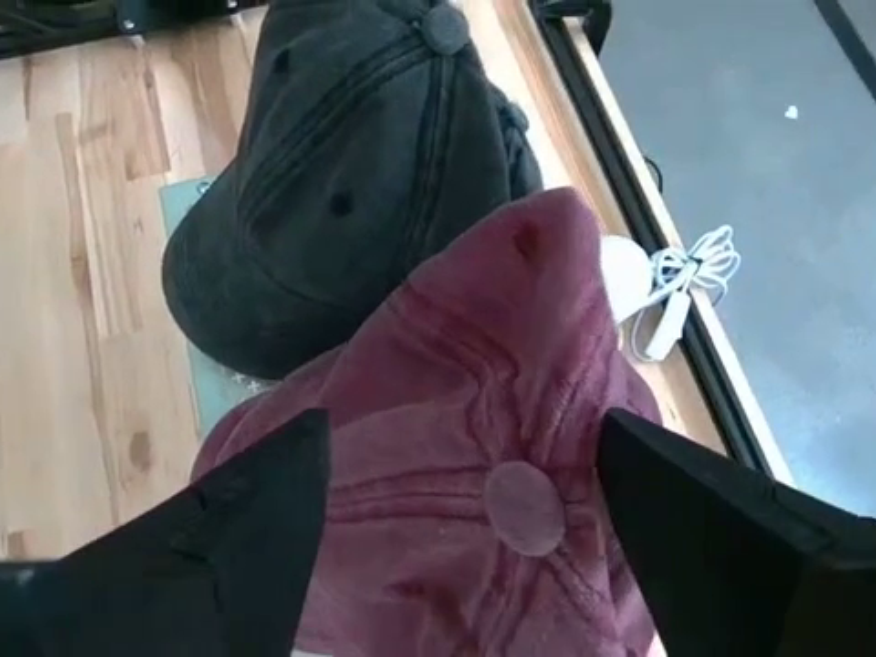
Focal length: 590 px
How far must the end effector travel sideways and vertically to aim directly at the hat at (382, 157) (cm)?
left by 2.4, up by 3.7

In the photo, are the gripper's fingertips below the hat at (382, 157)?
yes

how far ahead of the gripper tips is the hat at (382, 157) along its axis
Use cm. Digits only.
13.9

